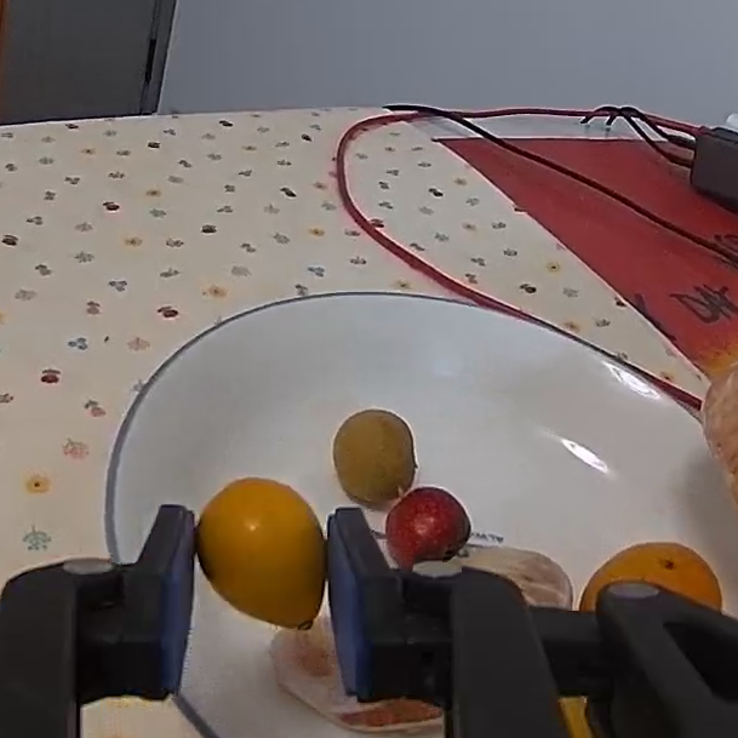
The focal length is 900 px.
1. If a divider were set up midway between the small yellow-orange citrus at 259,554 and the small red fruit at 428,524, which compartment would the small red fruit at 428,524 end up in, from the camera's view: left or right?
Right.
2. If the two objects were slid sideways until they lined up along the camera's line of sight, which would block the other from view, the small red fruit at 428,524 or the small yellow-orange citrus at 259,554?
The small yellow-orange citrus.
